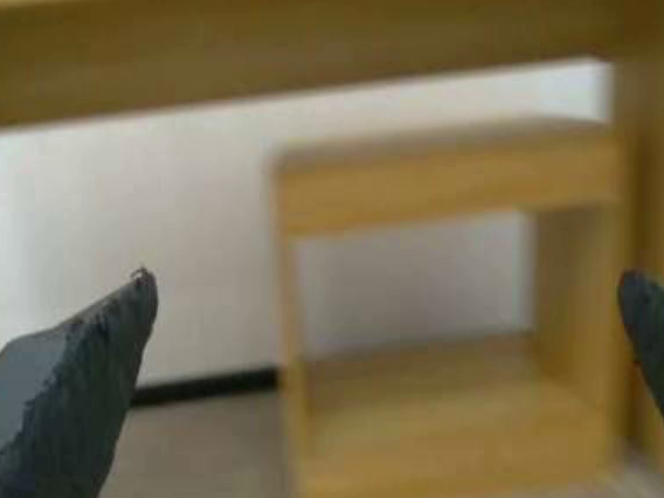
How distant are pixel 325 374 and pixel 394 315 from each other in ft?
0.844

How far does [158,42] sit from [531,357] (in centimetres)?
88.2

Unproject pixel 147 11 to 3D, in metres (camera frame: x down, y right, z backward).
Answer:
(-0.302, -0.312, -0.983)

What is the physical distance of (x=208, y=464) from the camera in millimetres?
1160

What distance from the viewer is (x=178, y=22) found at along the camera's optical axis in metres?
0.991

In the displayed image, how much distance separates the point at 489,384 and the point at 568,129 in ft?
1.341

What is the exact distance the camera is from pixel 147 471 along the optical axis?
116.2 centimetres

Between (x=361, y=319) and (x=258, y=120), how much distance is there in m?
0.442

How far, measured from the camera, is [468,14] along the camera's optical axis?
1.027 metres

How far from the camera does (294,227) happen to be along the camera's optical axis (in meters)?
0.894

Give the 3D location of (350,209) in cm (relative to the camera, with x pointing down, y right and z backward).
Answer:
(-4.5, 3.0, -89.8)

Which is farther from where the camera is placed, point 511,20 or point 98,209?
point 98,209

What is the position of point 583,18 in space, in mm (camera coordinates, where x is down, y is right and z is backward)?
(-320, 468, -1047)

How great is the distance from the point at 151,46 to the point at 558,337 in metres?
0.875

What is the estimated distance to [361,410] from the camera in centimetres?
109.3

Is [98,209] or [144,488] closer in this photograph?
[144,488]

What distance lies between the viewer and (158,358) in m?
1.413

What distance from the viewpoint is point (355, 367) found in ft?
4.141

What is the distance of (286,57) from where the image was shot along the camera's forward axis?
103.7 cm

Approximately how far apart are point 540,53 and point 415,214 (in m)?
0.390

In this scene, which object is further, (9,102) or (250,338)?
(250,338)
